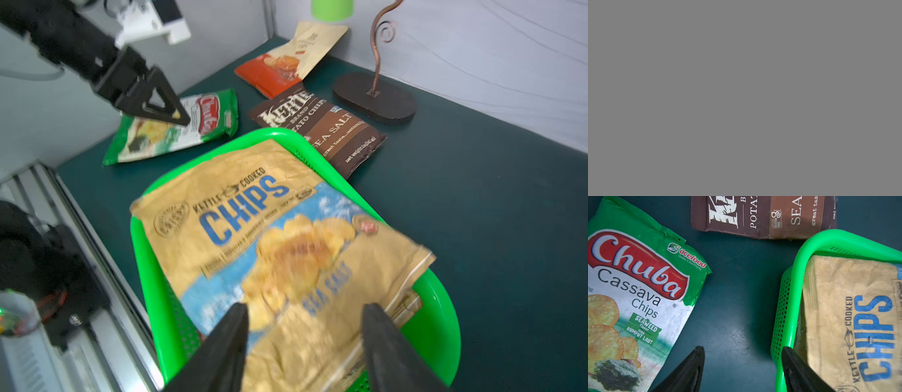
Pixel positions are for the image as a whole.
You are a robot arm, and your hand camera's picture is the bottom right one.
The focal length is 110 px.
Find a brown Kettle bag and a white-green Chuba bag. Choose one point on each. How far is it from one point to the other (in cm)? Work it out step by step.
Brown Kettle bag: pixel (766, 216), depth ≈ 21.3 cm
White-green Chuba bag: pixel (630, 297), depth ≈ 16.8 cm
Offset across the image ≈ 26.1 cm
Depth offset = 21.3 - 16.8 = 4.5 cm
Total distance = √(offset across the image² + depth offset²) = √(26.1² + 4.5²) = 26.5 cm
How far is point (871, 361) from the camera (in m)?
0.146
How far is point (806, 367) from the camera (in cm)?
6.9
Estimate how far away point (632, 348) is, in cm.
17.1
